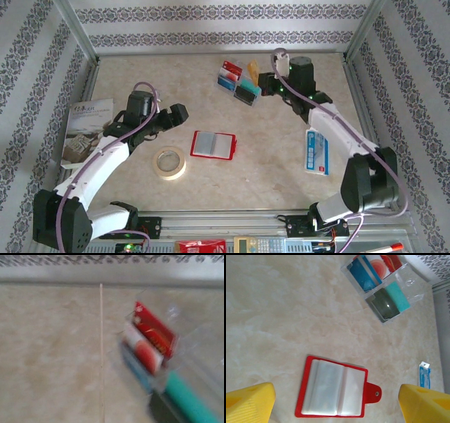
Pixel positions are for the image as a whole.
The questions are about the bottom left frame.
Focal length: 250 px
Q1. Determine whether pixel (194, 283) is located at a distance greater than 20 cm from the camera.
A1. Yes

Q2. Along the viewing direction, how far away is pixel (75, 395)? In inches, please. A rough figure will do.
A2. 16 in

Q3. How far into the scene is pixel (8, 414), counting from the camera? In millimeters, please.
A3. 416 mm

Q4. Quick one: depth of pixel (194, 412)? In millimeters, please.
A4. 254 mm

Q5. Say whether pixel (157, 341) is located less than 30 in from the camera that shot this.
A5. Yes

